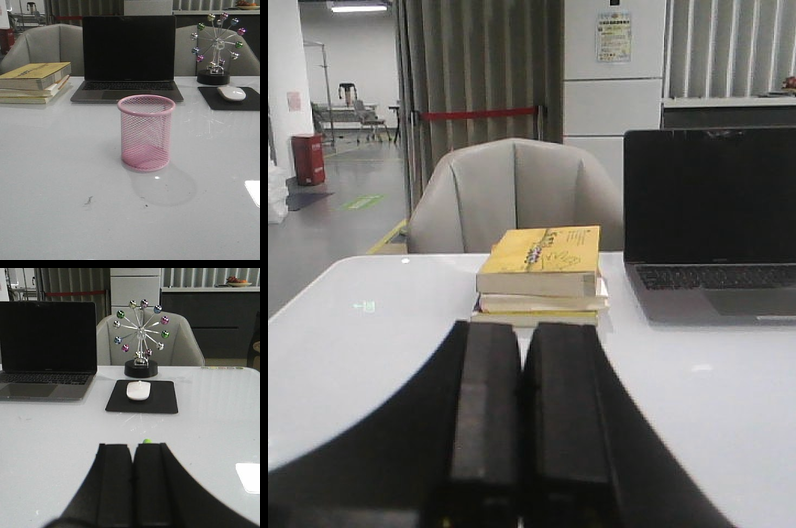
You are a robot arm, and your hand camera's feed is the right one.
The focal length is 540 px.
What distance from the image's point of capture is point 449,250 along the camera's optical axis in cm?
115.4

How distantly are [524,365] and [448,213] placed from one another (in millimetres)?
1068

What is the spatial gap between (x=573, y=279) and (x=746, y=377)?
0.686ft

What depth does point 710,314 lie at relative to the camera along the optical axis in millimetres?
661

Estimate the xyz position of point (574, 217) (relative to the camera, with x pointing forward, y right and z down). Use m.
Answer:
(1.223, 0.099, -0.106)

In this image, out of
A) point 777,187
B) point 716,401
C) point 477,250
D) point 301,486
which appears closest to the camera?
point 301,486

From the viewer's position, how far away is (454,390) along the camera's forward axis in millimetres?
91

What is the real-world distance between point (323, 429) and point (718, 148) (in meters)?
0.661

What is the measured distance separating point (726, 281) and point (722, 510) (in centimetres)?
43.9

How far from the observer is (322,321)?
2.253 ft

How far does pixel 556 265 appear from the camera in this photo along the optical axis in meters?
0.665

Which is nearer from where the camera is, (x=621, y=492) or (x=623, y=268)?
(x=621, y=492)

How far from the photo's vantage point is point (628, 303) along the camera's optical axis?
72.4cm

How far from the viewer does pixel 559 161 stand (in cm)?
122.4

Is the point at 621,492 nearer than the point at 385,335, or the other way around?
the point at 621,492

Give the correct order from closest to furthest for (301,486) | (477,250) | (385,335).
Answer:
1. (301,486)
2. (385,335)
3. (477,250)

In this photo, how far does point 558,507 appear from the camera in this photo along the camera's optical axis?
7.1 centimetres

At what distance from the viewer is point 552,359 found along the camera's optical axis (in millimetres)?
101

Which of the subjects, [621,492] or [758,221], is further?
[758,221]

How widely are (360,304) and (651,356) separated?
393mm

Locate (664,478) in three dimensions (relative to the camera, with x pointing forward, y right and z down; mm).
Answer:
(73, 17, 28)

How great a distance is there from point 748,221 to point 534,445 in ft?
2.737

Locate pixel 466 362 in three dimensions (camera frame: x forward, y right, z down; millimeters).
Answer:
(100, -12, 18)
